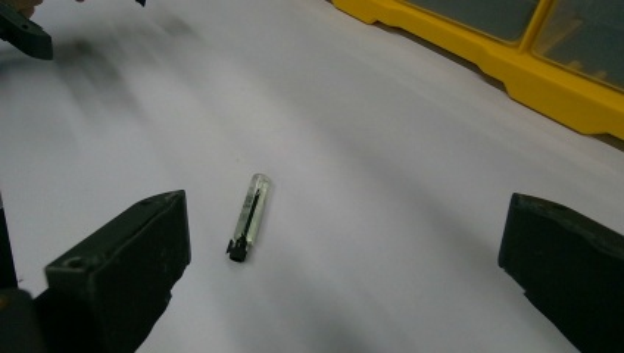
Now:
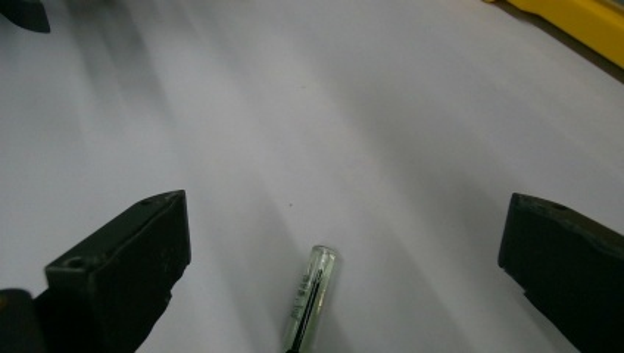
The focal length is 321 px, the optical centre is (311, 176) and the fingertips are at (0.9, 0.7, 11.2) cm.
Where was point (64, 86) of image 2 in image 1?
[54, 108]
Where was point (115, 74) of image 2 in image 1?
[97, 96]
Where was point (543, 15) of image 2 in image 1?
[404, 27]
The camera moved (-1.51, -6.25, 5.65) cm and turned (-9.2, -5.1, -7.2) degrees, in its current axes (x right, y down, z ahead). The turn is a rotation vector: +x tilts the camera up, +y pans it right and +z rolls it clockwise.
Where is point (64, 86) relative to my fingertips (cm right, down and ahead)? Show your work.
Same point in image 1: (54, 108)
Lens distortion: small
Without the rotation = (54, 108) rotated by (9.2, 5.1, 7.2) degrees = (99, 28)
Parallax in y = 28 − 86 = -58 px
Pixels from centre = 28 − 176 = -148 px
Depth = (focal length × move down − pixels from centre × move ahead) ÷ parallax = (321 × (-6.25) − (-148) × 5.65) ÷ (-58) = (-2006.25 − (-836.2)) ÷ (-58) = -1170.05 ÷ (-58) = 20.2 cm
Right of the camera ≈ -15.7 cm
Down from the camera ≈ -5.7 cm
Offset = (right, down, depth) − fingertips = (-15.7, -5.7, 20.2) − (0.9, 0.7, 11.2) = (-16.6, -6.4, 9.0) cm
Would the fingertips close on that exact spot? no
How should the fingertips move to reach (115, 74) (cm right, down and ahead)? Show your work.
Same point in image 1: (97, 96)
Lens distortion: small
Without the rotation = (97, 96) rotated by (9.2, 5.1, 7.2) degrees = (140, 19)
Parallax in y = 19 − 74 = -55 px
Pixels from centre = 19 − 176 = -157 px
Depth = (focal length × move down − pixels from centre × move ahead) ÷ parallax = (321 × (-6.25) − (-157) × 5.65) ÷ (-55) = (-2006.25 − (-887.05)) ÷ (-55) = -1119.2 ÷ (-55) = 20.3 cm
Right of the camera ≈ -12.5 cm
Down from the camera ≈ -6.6 cm
Offset = (right, down, depth) − fingertips = (-12.5, -6.6, 20.3) − (0.9, 0.7, 11.2) = (-13.4, -7.3, 9.1) cm
Would the fingertips close on that exact spot? no
